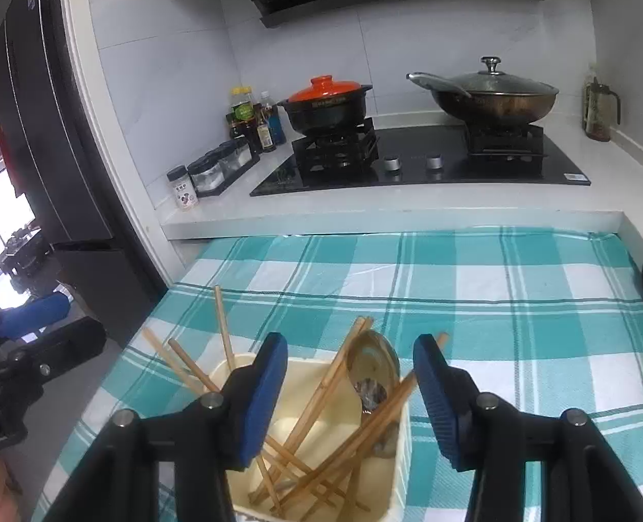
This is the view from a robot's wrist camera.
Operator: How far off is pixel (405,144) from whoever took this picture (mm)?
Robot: 754 mm
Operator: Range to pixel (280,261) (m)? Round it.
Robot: 0.56 m
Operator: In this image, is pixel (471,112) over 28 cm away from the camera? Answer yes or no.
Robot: yes
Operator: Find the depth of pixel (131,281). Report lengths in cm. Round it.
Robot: 87 cm
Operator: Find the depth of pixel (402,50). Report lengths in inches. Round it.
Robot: 31 in
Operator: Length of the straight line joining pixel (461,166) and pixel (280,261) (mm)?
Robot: 411 mm
